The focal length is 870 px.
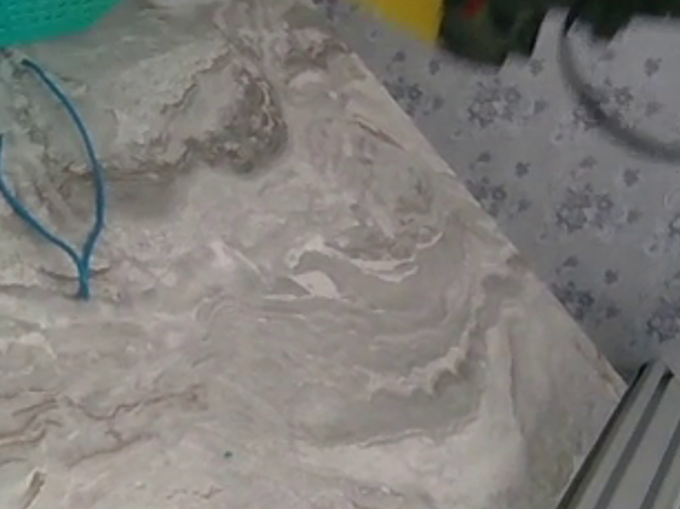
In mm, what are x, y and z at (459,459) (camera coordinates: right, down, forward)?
(70, 122, 531)

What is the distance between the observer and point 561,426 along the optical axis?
61.9 cm

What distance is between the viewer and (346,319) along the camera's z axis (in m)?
0.535

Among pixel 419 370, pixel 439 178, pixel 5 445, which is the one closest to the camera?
pixel 5 445

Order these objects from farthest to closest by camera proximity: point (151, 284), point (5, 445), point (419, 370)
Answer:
point (419, 370), point (151, 284), point (5, 445)

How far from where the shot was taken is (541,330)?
2.200 feet

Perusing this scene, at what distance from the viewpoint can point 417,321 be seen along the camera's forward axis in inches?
22.77

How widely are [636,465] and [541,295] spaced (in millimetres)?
140

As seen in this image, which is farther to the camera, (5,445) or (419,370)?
(419,370)

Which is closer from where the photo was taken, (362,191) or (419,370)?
(419,370)

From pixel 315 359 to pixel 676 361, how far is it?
15.37 inches

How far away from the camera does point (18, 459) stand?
348 millimetres

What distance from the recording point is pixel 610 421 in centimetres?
66.2

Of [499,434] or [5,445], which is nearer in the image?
[5,445]

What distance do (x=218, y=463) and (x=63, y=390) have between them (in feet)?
0.278

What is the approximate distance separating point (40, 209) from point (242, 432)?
6.02 inches

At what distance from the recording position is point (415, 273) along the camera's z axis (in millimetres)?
607

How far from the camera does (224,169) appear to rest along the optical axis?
53.8 centimetres

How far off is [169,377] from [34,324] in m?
0.073

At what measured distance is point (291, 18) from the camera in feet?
2.267

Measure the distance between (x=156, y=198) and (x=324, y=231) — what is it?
0.414 feet

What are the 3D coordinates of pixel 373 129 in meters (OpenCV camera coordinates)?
(0.023, -0.095, 0.676)

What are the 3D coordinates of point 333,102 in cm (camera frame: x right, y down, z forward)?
(-0.7, -11.3, 66.0)
